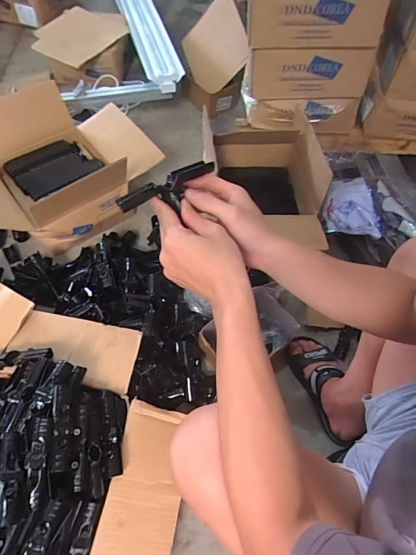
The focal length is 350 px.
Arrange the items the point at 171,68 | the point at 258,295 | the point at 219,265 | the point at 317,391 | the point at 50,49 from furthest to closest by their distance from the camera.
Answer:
1. the point at 50,49
2. the point at 171,68
3. the point at 258,295
4. the point at 317,391
5. the point at 219,265

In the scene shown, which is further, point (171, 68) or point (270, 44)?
point (171, 68)

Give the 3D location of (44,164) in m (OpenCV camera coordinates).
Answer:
(-0.486, -0.337, 1.036)

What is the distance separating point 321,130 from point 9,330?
3.285 ft

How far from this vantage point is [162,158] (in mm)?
985

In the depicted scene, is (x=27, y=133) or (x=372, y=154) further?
(x=372, y=154)

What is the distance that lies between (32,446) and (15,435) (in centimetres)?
3.8

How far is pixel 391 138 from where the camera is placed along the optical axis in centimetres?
110.4

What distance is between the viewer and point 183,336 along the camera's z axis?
2.572ft

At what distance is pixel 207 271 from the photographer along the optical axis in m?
0.368

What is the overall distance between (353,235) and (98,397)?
79.5 centimetres

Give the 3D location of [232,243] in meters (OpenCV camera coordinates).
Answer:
(0.027, -0.038, 0.391)

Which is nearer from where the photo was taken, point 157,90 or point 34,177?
point 34,177

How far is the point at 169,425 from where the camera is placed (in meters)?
0.684

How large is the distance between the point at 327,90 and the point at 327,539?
1029mm

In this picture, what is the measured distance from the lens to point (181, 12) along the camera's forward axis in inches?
70.74

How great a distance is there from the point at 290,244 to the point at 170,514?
53.1cm

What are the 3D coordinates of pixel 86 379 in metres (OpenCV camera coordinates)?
(-0.239, 0.201, 0.686)

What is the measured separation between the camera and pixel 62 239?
944 millimetres

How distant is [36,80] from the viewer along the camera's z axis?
1.348m

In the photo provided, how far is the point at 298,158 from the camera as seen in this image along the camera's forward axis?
1.040 metres

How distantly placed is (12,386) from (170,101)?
1152 millimetres

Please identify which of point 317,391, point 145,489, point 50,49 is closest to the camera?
point 145,489
